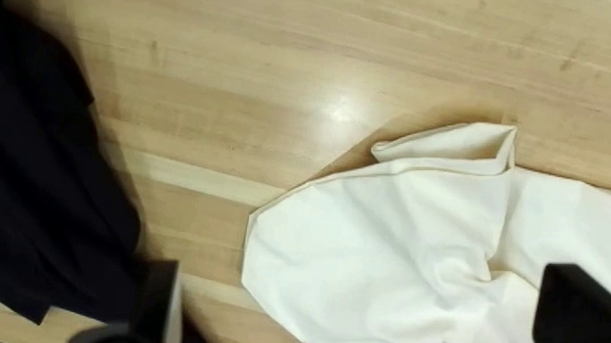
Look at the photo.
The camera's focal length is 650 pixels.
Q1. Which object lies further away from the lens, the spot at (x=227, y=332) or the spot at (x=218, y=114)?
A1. the spot at (x=227, y=332)

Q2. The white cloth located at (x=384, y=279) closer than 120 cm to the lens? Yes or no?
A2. yes

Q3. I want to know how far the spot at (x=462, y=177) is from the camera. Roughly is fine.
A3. approx. 47 cm

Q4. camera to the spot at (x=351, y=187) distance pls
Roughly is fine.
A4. approx. 51 cm

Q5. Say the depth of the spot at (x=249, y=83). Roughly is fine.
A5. approx. 49 cm

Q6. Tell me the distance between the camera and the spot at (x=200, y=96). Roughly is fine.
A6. approx. 51 cm

